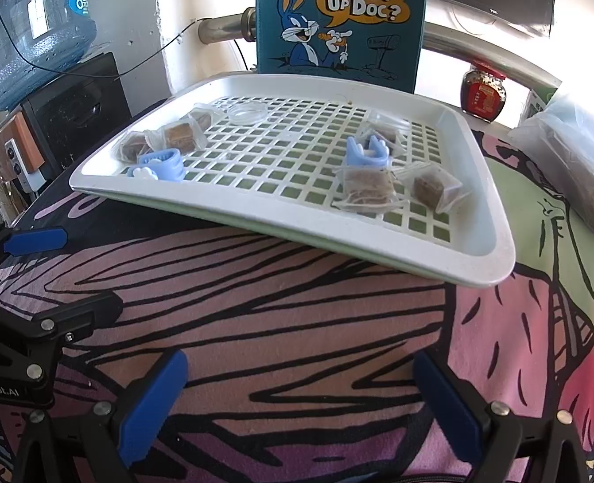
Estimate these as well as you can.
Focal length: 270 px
Range to point <430, 414>? -> 8.8 cm.
How far away from the viewer does point <230, 370> sit? -> 10.6 cm.
Point <412, 99> vs point <265, 450>: how much deeper into the scene is the first? -> 17.5 cm.
Give the depth of point <252, 315> relative to the camera. -> 12.4 cm.
Point <94, 292> — depth? -> 13.3 cm.
Find the distance between point <279, 267> and the camera. -> 14.3 cm.
